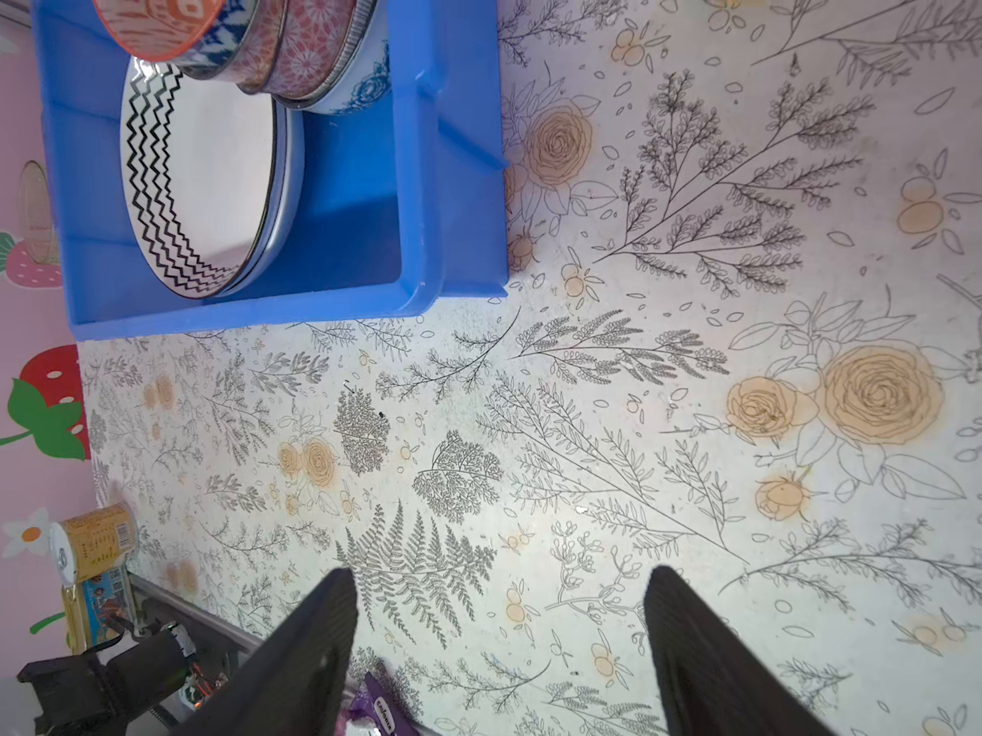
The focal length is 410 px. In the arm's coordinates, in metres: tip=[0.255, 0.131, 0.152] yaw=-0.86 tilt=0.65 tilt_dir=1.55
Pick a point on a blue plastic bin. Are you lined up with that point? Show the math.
Blue plastic bin: at (419, 157)
Spot straight below the gripper: (630, 447)
Gap right in the picture ≈ -0.055 m
Gap up in the picture ≈ 0.116 m
Picture right, in the arm's axes = (cos(yaw), sin(yaw)) = (cos(-0.86), sin(-0.86)) = (0.652, -0.758)
Picture up, in the arm's axes = (-sin(yaw), cos(yaw)) = (0.758, 0.652)
Move = gap right × picture right + gap up × picture up = -0.055 × (0.652, -0.758) + 0.116 × (0.758, 0.652) = (0.052, 0.117) m
Goal = tip + move = (0.255, 0.131) + (0.052, 0.117) = (0.307, 0.248) m
Length of the move = √(0.052² + 0.117²) = 0.128 m
Lined up (within 0.02 m)? 0.128 ≥ 0.02, so no
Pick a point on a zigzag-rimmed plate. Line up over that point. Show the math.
Zigzag-rimmed plate: at (210, 146)
Spot straight below the gripper: (630, 447)
Gap right in the picture ≈ -0.336 m
Gap up in the picture ≈ 0.202 m
Picture right, in the arm's axes = (cos(yaw), sin(yaw)) = (cos(-0.86), sin(-0.86)) = (0.652, -0.758)
Picture up, in the arm's axes = (-sin(yaw), cos(yaw)) = (0.758, 0.652)
Move = gap right × picture right + gap up × picture up = -0.336 × (0.652, -0.758) + 0.202 × (0.758, 0.652) = (-0.066, 0.386) m
Goal = tip + move = (0.255, 0.131) + (-0.066, 0.386) = (0.189, 0.517) m
Length of the move = √((-0.066)² + 0.386²) = 0.392 m
Lined up to begin with (within 0.02 m)? 0.392 ≥ 0.02, so no
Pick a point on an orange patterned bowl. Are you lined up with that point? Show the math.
Orange patterned bowl: at (158, 29)
Spot straight below the gripper: (630, 447)
Gap right in the picture ≈ -0.197 m
Gap up in the picture ≈ 0.192 m
Picture right, in the arm's axes = (cos(yaw), sin(yaw)) = (cos(-0.86), sin(-0.86)) = (0.652, -0.758)
Picture up, in the arm's axes = (-sin(yaw), cos(yaw)) = (0.758, 0.652)
Move = gap right × picture right + gap up × picture up = -0.197 × (0.652, -0.758) + 0.192 × (0.758, 0.652) = (0.017, 0.275) m
Goal = tip + move = (0.255, 0.131) + (0.017, 0.275) = (0.272, 0.406) m
Length of the move = √(0.017² + 0.275²) = 0.276 m
Lined up (within 0.02 m)? 0.276 ≥ 0.02, so no
